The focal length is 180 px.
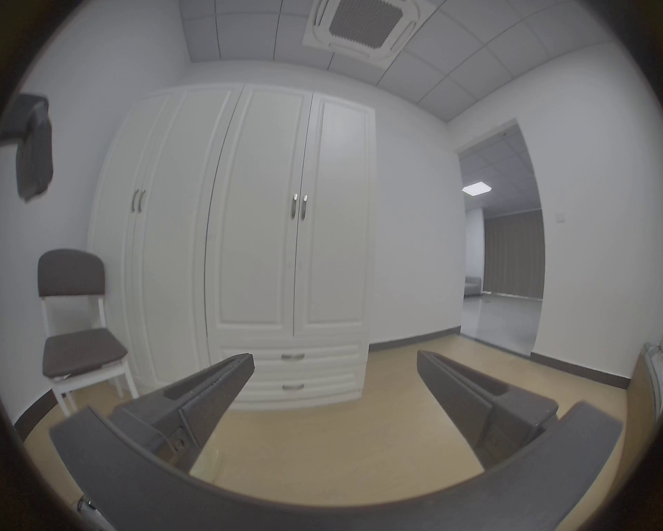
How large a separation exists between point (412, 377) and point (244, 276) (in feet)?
4.25

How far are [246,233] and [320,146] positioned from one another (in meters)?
0.57

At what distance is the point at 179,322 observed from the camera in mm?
635

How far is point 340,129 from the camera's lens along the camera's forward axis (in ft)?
2.73

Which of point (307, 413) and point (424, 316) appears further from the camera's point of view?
point (424, 316)

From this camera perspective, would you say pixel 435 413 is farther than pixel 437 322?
No

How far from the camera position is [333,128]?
821 mm

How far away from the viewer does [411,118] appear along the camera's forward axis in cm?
166.4

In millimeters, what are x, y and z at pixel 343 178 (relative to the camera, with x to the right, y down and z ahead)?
(62, -435, 846)

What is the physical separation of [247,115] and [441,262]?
6.928 ft

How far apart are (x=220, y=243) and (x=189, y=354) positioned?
1.788 ft

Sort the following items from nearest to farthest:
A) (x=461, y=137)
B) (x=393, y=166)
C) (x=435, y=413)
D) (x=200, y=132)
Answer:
(x=200, y=132)
(x=435, y=413)
(x=393, y=166)
(x=461, y=137)

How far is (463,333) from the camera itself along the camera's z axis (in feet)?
6.13

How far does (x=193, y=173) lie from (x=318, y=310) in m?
0.88

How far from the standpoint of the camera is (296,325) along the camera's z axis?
0.80 m

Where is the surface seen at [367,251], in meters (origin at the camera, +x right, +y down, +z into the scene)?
(0.185, -0.072, 0.893)

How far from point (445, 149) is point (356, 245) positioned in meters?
2.20

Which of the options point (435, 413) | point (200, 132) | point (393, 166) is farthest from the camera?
point (393, 166)

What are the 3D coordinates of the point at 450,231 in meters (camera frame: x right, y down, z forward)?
(1.388, -0.404, 1.838)

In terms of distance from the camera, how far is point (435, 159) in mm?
1766

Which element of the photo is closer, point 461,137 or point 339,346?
point 339,346

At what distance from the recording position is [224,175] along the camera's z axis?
67.9 centimetres

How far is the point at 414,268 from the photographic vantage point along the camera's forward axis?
65.70 inches
